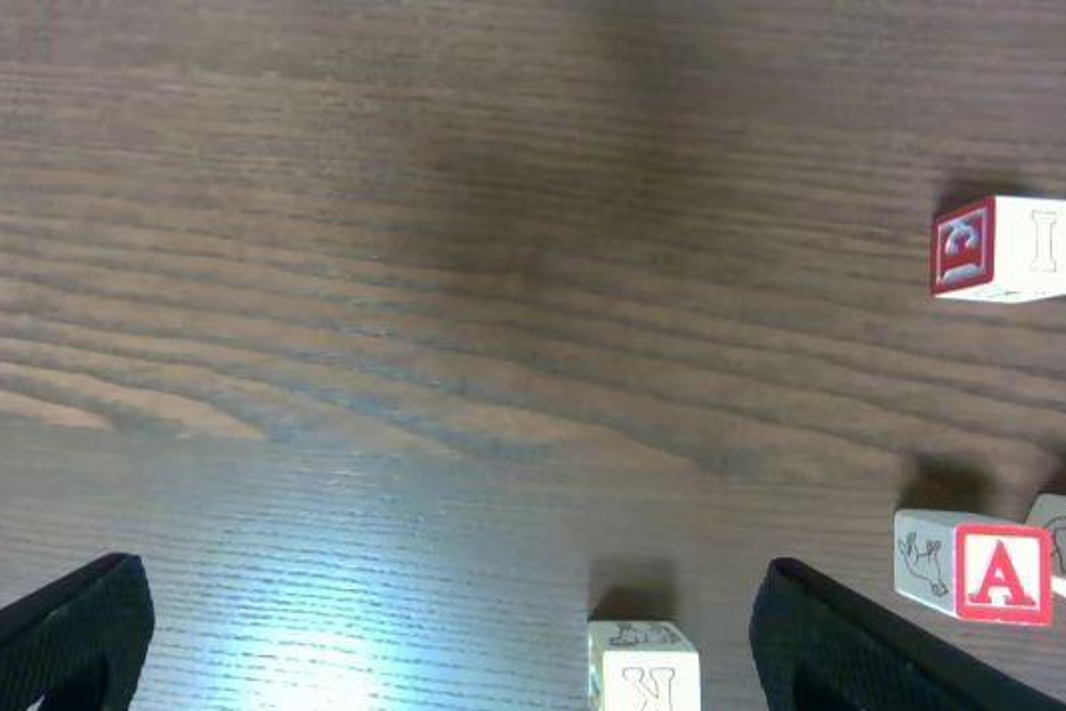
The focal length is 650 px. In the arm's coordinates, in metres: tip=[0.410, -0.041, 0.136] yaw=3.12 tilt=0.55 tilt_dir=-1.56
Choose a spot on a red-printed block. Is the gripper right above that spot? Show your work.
Red-printed block: at (1003, 572)
Spot straight below the gripper: (449, 491)
Gap right in the picture ≈ 0.174 m
Gap up in the picture ≈ -0.020 m
Picture right, in the arm's axes = (cos(yaw), sin(yaw)) = (cos(3.12), sin(3.12)) = (-1.000, 0.022)
Picture up, in the arm's axes = (-sin(yaw), cos(yaw)) = (-0.022, -1.000)
Move = gap right × picture right + gap up × picture up = 0.174 × (-1.000, 0.022) + (-0.020) × (-0.022, -1.000) = (-0.174, 0.024) m
Target = tip + move = (0.410, -0.041) + (-0.174, 0.024) = (0.236, -0.017) m
Length of the move = √((-0.174)² + 0.024²) = 0.176 m
Lined up (within 0.02 m)? 0.176 ≥ 0.02, so no
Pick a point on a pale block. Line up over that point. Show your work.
Pale block: at (643, 658)
Spot straight below the gripper: (449, 491)
Gap right in the picture ≈ 0.062 m
Gap up in the picture ≈ -0.049 m
Picture right, in the arm's axes = (cos(yaw), sin(yaw)) = (cos(3.12), sin(3.12)) = (-1.000, 0.022)
Picture up, in the arm's axes = (-sin(yaw), cos(yaw)) = (-0.022, -1.000)
Move = gap right × picture right + gap up × picture up = 0.062 × (-1.000, 0.022) + (-0.049) × (-0.022, -1.000) = (-0.061, 0.050) m
Target = tip + move = (0.410, -0.041) + (-0.061, 0.050) = (0.349, 0.009) m
Length of the move = √((-0.061)² + 0.050²) = 0.079 m
Lined up already (within 0.02 m)? 0.079 ≥ 0.02, so no
